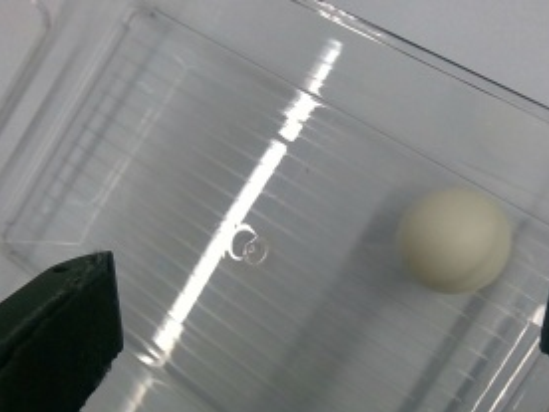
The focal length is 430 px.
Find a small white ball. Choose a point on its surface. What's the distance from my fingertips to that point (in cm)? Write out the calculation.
Where the fingertips would meet: pixel (329, 267), depth ≈ 11.4 cm
Small white ball: pixel (452, 239), depth ≈ 18.9 cm
Forward = object depth − fingertip depth = 18.9 − 11.4 = 7.5 cm
Right of the fingertips ≈ 6.0 cm
Down from the fingertips ≈ -0.7 cm
Distance = √(forward² + right² + down²) = √(7.5² + 6.0² + (-0.7)²) = 9.6 cm
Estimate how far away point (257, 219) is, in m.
0.21
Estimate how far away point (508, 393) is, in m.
0.18
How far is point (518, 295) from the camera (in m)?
0.18
